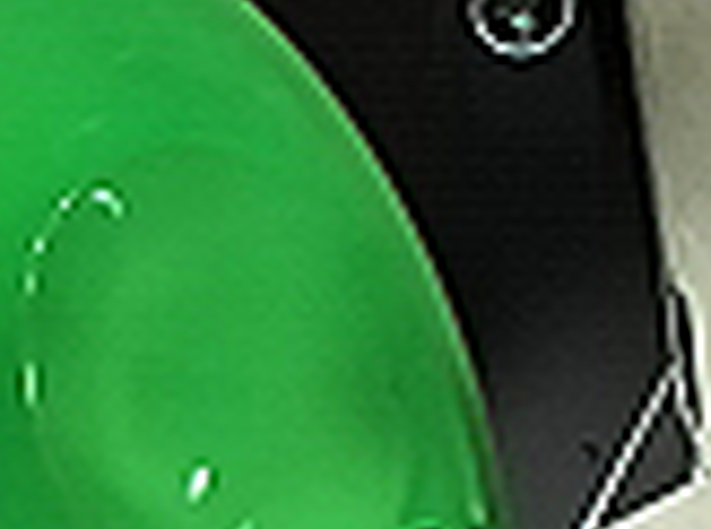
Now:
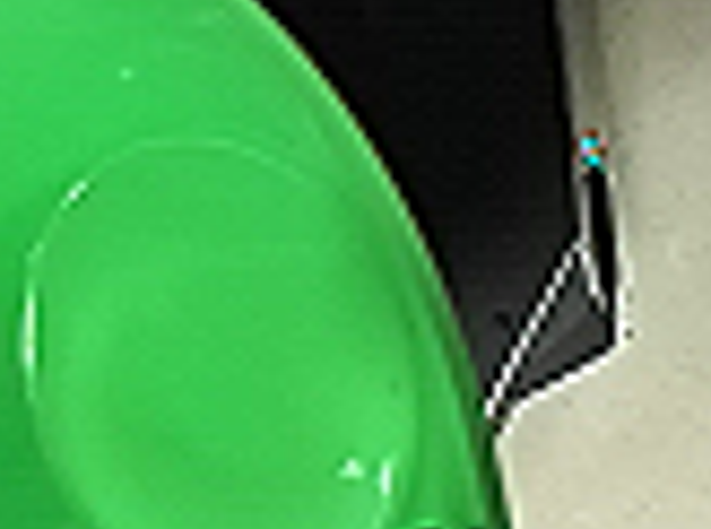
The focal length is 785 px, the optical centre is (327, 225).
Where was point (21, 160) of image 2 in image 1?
[216, 282]
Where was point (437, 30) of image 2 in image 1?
[522, 147]
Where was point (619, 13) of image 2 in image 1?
[664, 132]
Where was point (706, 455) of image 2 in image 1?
out of view
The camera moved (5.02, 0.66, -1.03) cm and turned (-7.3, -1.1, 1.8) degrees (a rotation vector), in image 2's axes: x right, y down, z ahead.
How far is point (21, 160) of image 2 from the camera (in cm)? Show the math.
In image 1: (216, 282)
Lens distortion: small
Corrected for the turn = (216, 282) rotated by (7.3, 1.1, -1.8) degrees = (232, 185)
Disparity in x = 232 − 21 = 211 px
Pixels from centre = 232 − 327 = -95 px
Depth = (focal length × move right − pixels from centre × move ahead) ÷ disparity = (785 × 5.02 − (-95) × (-1.03)) ÷ 211 = (3940.7 − 97.85) ÷ 211 = 3842.85 ÷ 211 = 18.2 cm
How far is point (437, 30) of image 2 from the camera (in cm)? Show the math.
In image 1: (522, 147)
Lens distortion: small
Corrected for the turn = (522, 147) rotated by (7.3, 1.1, -1.8) degrees = (538, 37)
Disparity in x = 538 − 437 = 101 px
Pixels from centre = 538 − 327 = 211 px
Depth = (focal length × move right − pixels from centre × move ahead) ÷ disparity = (785 × 5.02 − 211 × (-1.03)) ÷ 101 = (3940.7 − (-217.33)) ÷ 101 = 4158.03 ÷ 101 = 41.2 cm
